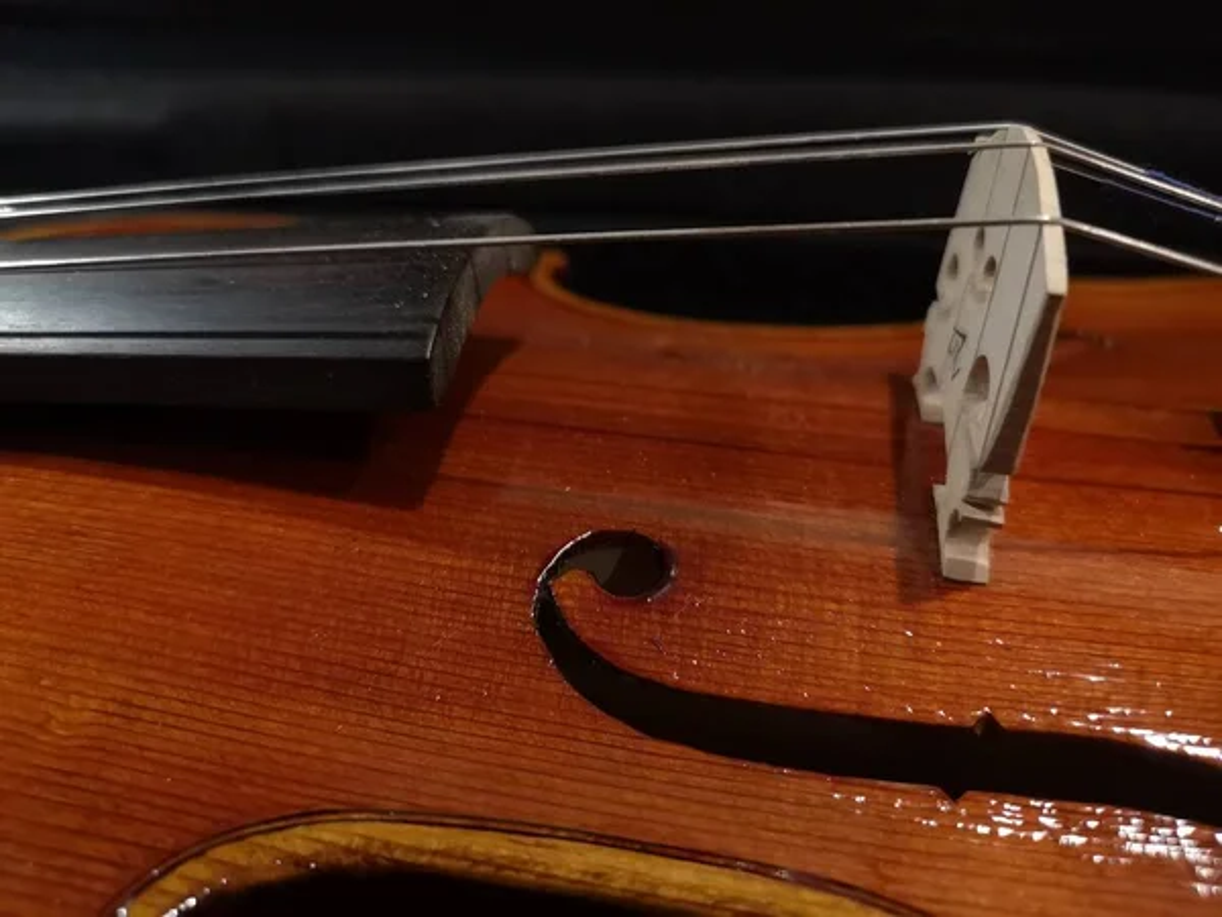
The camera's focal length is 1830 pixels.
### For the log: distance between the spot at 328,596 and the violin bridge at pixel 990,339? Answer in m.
About 0.058 meters.

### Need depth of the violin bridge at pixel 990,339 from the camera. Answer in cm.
Around 14.8 centimeters.

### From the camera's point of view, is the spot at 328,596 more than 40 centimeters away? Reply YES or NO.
NO

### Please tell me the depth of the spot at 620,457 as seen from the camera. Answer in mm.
I'd estimate 162 millimeters.

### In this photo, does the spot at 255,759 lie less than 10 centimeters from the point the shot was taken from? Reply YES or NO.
NO

